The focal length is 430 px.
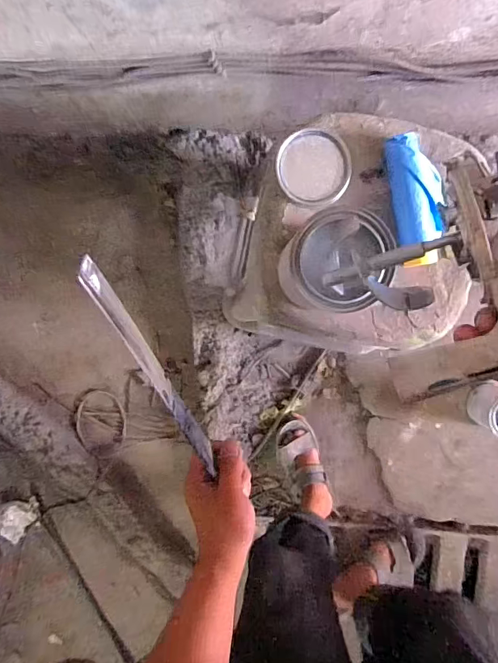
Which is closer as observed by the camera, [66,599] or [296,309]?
[296,309]

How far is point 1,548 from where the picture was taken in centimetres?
123.3

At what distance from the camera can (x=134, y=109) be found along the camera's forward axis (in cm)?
94.5

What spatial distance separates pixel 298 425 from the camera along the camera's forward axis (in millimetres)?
1118

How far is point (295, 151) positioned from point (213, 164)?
538 mm

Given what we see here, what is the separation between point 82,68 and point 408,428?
3.599ft

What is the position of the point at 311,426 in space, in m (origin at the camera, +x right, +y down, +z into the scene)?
(0.170, 0.258, 1.158)

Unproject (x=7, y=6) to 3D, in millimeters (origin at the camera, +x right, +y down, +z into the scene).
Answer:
(-370, -498, 654)

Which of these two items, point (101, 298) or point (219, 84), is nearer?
point (101, 298)

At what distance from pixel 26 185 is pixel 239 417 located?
89.6 cm

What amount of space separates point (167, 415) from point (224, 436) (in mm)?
176

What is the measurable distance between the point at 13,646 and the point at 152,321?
3.395 ft

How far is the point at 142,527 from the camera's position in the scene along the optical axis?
1.14 m

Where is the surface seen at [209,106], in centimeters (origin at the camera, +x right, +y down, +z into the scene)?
(-8.8, -50.2, 95.4)

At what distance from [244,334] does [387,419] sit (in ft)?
1.43

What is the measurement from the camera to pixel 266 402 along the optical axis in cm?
114.9

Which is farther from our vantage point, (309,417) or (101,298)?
(309,417)

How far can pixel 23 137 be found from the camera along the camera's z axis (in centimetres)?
114.5

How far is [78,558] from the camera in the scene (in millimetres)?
1261

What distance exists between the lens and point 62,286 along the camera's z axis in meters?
1.20

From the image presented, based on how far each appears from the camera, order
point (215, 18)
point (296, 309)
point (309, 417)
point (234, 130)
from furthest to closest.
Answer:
point (309, 417) → point (234, 130) → point (215, 18) → point (296, 309)

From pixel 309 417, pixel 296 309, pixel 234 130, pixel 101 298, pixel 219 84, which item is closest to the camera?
pixel 101 298

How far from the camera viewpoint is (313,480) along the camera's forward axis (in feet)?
3.46
